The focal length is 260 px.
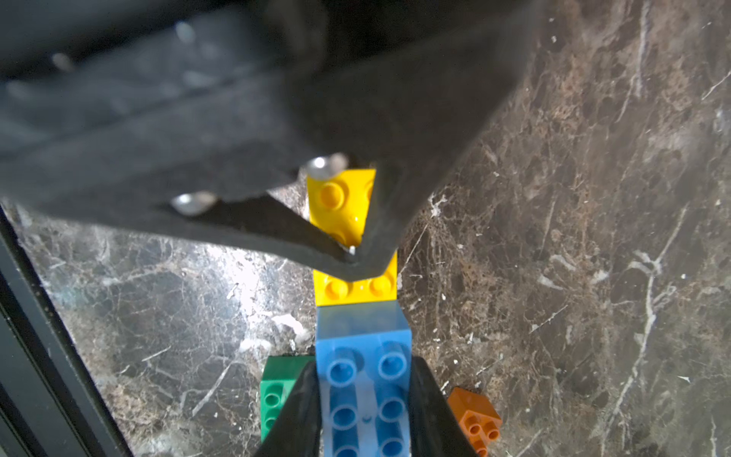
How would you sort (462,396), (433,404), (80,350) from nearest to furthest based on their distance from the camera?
(433,404), (80,350), (462,396)

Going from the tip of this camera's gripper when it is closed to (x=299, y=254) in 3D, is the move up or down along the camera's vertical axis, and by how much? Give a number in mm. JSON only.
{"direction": "up", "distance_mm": 44}

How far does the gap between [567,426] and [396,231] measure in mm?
281

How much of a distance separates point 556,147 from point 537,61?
0.049 m

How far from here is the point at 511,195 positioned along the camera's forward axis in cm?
16.3

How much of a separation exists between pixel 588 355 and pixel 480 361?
95 mm

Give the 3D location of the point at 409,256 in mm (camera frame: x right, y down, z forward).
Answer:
(29, 16, 162)

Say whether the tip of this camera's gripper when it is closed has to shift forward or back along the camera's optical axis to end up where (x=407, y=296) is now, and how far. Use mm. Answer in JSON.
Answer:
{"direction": "forward", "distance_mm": 74}

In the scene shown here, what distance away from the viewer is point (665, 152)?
0.563 feet

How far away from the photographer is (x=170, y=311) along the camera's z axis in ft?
0.491

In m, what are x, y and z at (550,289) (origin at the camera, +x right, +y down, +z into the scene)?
(0.134, 0.041, 0.184)

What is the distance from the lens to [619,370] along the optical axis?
0.214 m

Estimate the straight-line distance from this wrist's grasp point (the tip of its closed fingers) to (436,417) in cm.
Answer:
3.3

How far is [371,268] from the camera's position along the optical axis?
84 millimetres

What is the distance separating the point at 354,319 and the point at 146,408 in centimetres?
17.1

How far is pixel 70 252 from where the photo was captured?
0.135 metres

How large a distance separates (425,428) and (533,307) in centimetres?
15.9

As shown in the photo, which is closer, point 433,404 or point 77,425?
point 433,404

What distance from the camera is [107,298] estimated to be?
143 mm

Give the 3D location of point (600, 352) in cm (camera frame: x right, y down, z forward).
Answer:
(19.1, 9.4, 20.6)

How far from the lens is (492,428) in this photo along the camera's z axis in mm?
176

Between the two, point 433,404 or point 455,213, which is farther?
point 455,213

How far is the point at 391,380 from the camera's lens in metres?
0.086

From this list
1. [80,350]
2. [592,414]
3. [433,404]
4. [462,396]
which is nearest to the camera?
[433,404]

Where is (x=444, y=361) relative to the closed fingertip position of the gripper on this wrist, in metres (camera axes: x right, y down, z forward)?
(0.058, 0.039, 0.090)

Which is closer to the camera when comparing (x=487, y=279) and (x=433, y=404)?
(x=433, y=404)
